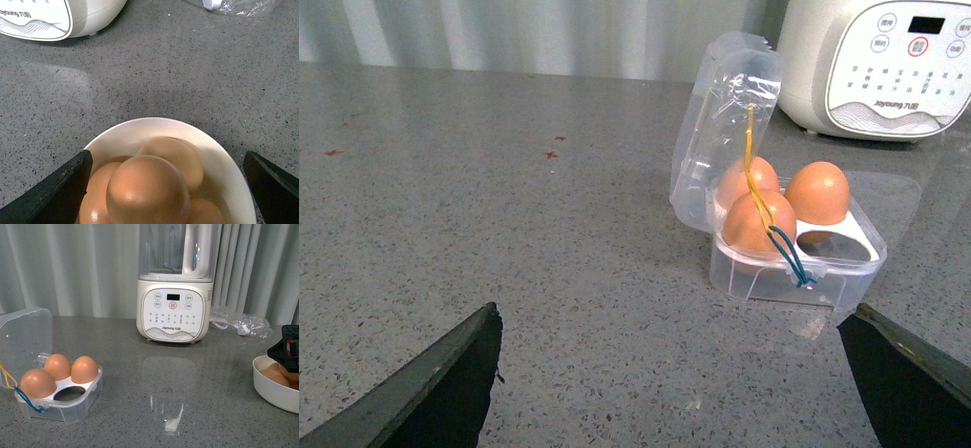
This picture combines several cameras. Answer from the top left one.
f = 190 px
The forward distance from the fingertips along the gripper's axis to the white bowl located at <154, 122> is 4.1 cm.
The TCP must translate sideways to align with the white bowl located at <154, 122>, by 0.5 cm left.
